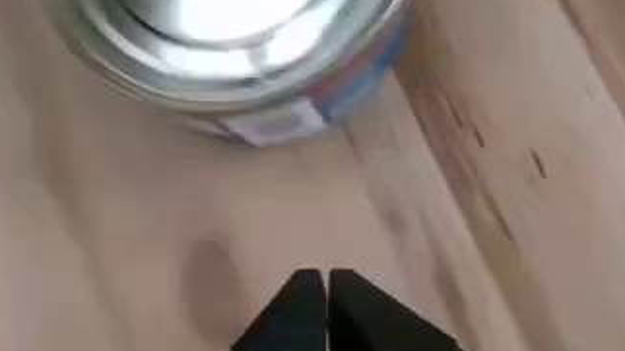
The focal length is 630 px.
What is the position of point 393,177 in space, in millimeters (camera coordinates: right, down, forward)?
(20, 1, 161)

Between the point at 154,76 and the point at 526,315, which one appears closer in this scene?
the point at 154,76

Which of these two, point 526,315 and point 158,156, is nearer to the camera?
point 526,315

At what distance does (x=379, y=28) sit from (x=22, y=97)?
113 millimetres

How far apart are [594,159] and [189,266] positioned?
0.104 metres

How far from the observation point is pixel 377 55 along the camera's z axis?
141 millimetres

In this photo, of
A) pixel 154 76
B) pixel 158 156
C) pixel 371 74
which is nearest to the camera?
pixel 154 76

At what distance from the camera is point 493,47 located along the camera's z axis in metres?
0.164

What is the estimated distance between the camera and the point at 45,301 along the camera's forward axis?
0.553 ft

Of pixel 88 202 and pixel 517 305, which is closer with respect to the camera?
pixel 517 305

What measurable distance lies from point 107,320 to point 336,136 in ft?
0.257

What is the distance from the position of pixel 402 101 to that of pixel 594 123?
1.82 inches

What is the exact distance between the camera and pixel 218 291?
0.531 ft

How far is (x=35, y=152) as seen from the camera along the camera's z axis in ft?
0.583

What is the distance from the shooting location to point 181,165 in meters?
0.170

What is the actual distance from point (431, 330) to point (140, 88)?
0.263ft

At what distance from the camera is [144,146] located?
6.81 inches

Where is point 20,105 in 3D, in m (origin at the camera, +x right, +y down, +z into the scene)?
(-0.087, -0.021, 0.182)

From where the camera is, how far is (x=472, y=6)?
16.7cm

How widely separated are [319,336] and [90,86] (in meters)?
0.129

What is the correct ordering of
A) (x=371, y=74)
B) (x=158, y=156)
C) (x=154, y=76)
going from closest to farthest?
(x=154, y=76), (x=371, y=74), (x=158, y=156)

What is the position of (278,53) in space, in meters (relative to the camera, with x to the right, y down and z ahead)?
(-0.007, -0.025, 0.127)

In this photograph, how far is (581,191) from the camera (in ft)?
0.504
